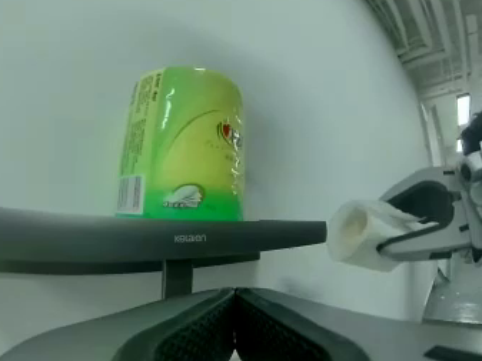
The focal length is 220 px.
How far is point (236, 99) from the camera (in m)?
0.156
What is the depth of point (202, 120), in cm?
12.9
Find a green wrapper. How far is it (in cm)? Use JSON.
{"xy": [183, 146], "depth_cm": 12.3}
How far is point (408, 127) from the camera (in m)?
1.066
